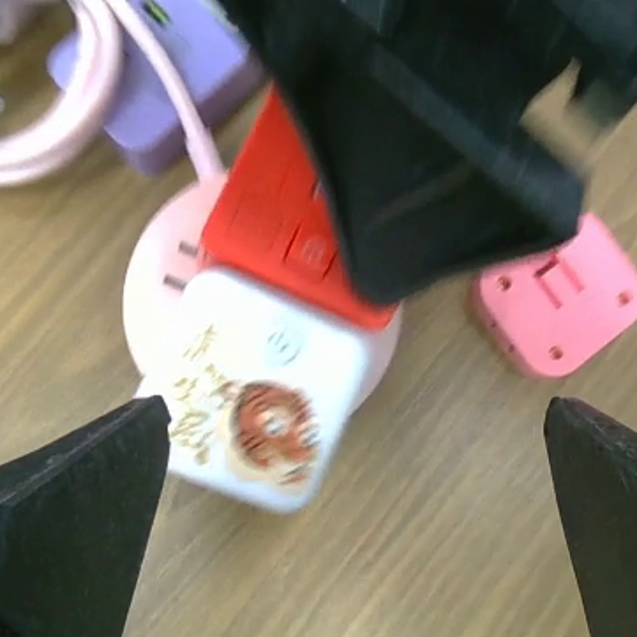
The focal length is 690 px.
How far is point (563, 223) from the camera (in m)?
0.129
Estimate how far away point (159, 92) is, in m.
0.259
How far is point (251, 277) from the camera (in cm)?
19.0
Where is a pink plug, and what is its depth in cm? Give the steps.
Pixel: (553, 307)
Edges: (497, 343), (624, 253)
Size in the image = √((624 − 497)² + (343 − 253)²) = 156 px
Physical size ≈ 6.8 cm
Depth = focal length × physical size ÷ size in the image = 690 × 6.8 ÷ 156 = 30.1 cm
